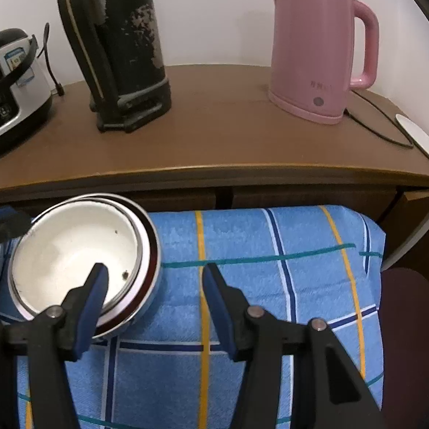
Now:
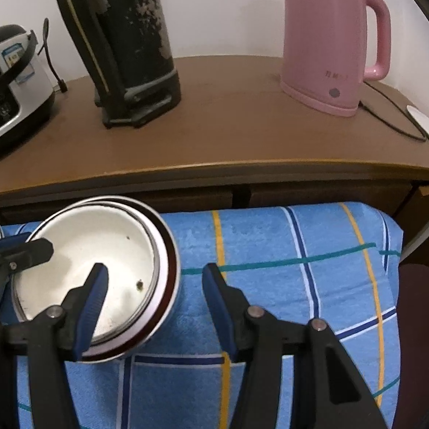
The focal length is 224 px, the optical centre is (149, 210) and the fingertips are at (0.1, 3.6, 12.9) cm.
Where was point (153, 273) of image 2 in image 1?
[135, 263]
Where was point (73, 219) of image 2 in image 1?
[65, 214]
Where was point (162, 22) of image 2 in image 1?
[156, 33]
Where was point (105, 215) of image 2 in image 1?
[96, 210]
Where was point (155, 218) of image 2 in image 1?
[142, 215]
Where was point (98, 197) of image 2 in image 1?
[90, 195]
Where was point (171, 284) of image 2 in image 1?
[151, 274]
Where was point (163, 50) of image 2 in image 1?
[156, 60]
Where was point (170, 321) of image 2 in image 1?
[153, 309]
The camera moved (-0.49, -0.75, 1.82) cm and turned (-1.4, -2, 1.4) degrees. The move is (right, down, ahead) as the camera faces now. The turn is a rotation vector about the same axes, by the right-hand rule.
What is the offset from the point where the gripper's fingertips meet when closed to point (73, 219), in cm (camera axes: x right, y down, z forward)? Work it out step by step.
Match in image 1: (65, 214)
Lens distortion: small
Corrected for the turn = (65, 214) rotated by (1.4, 2, -1.4) degrees = (74, 210)
Shift in y = 210 - 219 = -9 px, too small to triangulate
Estimated depth ≈ 17.4 cm
Right of the camera ≈ -6.2 cm
Down from the camera ≈ 0.7 cm
Offset = (right, down, depth) - fingertips = (-6.2, 0.7, 17.4) - (0.1, 3.6, 12.9) = (-6.3, -2.9, 4.5) cm
Between the fingers? no
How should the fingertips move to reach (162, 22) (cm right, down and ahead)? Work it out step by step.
Match in image 1: (156, 33)
Lens distortion: too large to triangulate
Estimated depth ≈ 19.5 cm
Right of the camera ≈ 1.6 cm
Down from the camera ≈ -22.4 cm
Offset = (right, down, depth) - fingertips = (1.6, -22.4, 19.5) - (0.1, 3.6, 12.9) = (1.5, -26.0, 6.6) cm
Between the fingers? no
